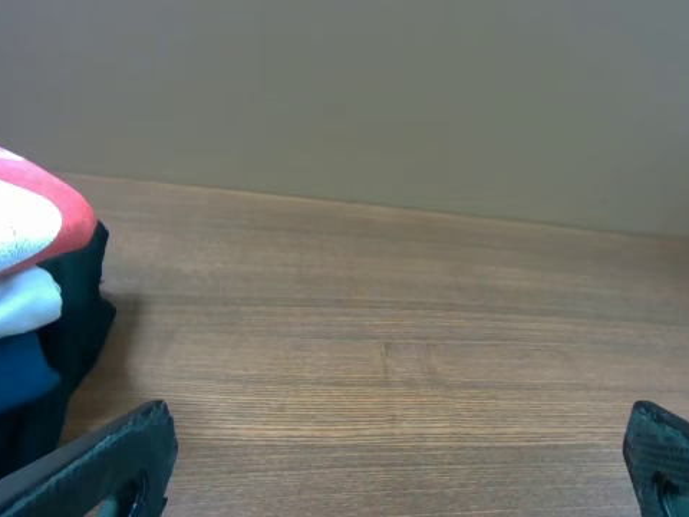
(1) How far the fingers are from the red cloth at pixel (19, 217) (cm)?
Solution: 19.4
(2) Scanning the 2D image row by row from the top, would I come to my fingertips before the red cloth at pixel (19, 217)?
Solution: no
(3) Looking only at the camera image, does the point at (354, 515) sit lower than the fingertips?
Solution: yes
